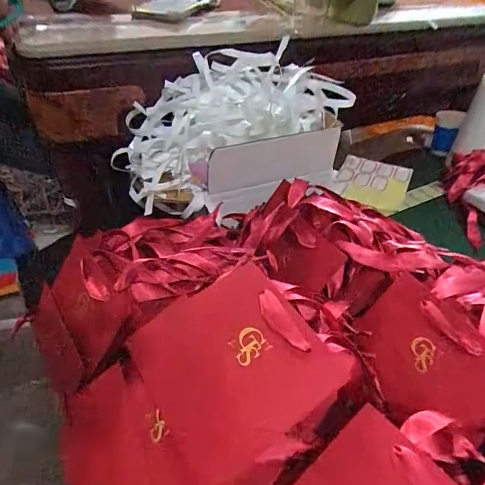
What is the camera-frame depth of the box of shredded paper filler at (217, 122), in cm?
51.8
